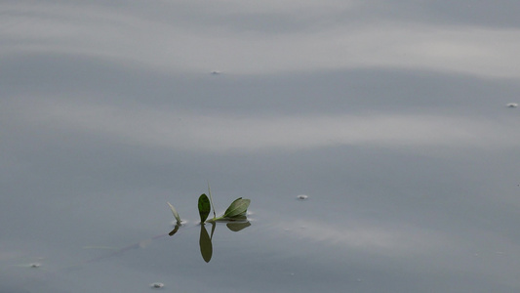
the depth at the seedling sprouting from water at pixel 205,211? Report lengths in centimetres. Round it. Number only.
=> 159
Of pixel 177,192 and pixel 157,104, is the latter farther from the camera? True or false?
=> True
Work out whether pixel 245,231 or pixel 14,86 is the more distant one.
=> pixel 14,86
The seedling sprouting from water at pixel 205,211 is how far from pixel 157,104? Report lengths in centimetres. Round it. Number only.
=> 37
